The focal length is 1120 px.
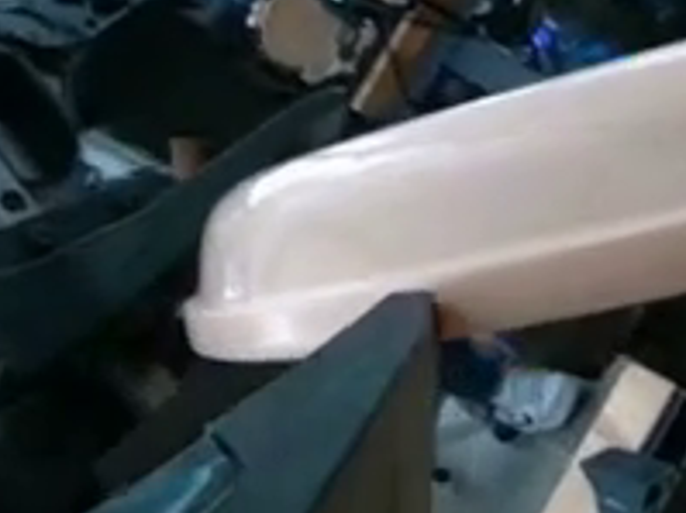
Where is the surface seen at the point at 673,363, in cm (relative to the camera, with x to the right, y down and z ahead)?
(18.6, 6.0, 61.8)

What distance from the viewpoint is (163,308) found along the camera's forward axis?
22.6 cm

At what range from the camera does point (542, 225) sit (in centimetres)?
11.0

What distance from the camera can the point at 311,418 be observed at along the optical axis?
7.7cm

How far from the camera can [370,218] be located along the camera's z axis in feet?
0.401

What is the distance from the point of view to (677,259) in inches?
4.08

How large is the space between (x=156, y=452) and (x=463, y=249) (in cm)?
12.2

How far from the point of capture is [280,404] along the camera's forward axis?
0.080 meters

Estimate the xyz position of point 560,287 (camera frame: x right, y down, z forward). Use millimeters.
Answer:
(21, 3, 109)

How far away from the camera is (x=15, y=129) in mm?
285

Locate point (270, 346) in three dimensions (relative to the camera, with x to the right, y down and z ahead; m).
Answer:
(-0.008, 0.010, 0.131)

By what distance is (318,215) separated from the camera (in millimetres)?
127

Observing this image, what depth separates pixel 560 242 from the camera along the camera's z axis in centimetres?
10.8
